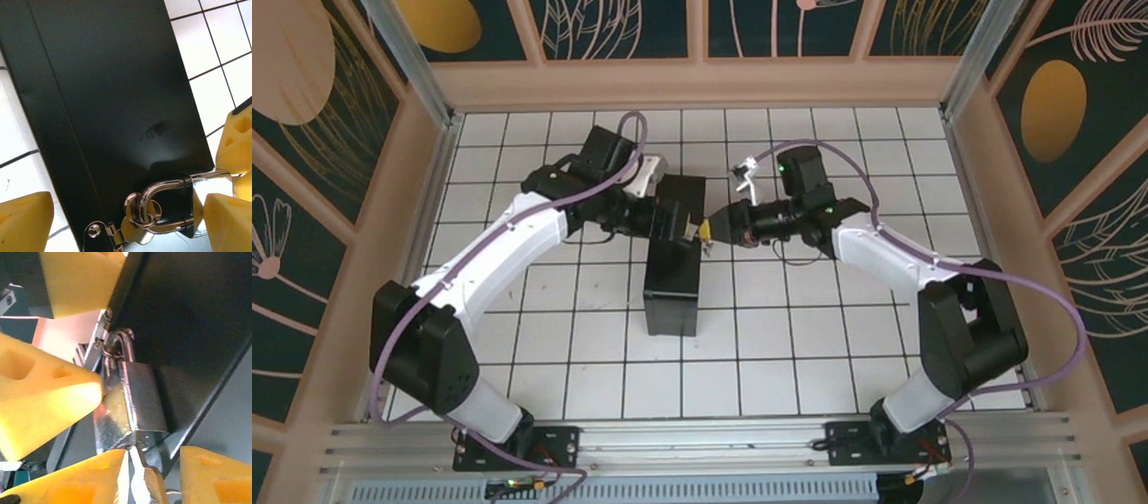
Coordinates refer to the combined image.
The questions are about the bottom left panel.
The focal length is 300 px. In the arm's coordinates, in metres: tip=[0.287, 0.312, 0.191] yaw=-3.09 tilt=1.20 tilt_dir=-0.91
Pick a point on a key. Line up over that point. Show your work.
Key: pixel (151, 489)
Spot straight below the gripper: (153, 463)
Error right in the image ≈ 0.004 m
Error up in the image ≈ -0.007 m
Image right, in the arm's axes = (cos(yaw), sin(yaw)) = (cos(-3.09), sin(-3.09)) = (-0.999, -0.052)
Image up, in the arm's axes = (-sin(yaw), cos(yaw)) = (0.052, -0.999)
Move = error right × image right + error up × image up = 0.004 × (-0.999, -0.052) + (-0.007) × (0.052, -0.999) = (-0.004, 0.007) m
Goal = tip + move = (0.287, 0.312) + (-0.004, 0.007) = (0.283, 0.319) m
Length of the move = √((-0.004)² + 0.007²) = 0.008 m
Lined up before moving (within 0.02 m)? 0.008 < 0.02, so yes
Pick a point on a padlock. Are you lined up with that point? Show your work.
Padlock: pixel (135, 399)
Spot straight below the gripper: (153, 463)
Error right in the image ≈ 0.000 m
Error up in the image ≈ 0.020 m
Image right, in the arm's axes = (cos(yaw), sin(yaw)) = (cos(-3.09), sin(-3.09)) = (-0.999, -0.052)
Image up, in the arm's axes = (-sin(yaw), cos(yaw)) = (0.052, -0.999)
Move = error right × image right + error up × image up = 0.000 × (-0.999, -0.052) + 0.020 × (0.052, -0.999) = (0.001, -0.020) m
Goal = tip + move = (0.287, 0.312) + (0.001, -0.020) = (0.288, 0.292) m
Length of the move = √(0.001² + (-0.020)²) = 0.02002 m
Lined up (within 0.02 m)? 0.02002 ≥ 0.02, so no
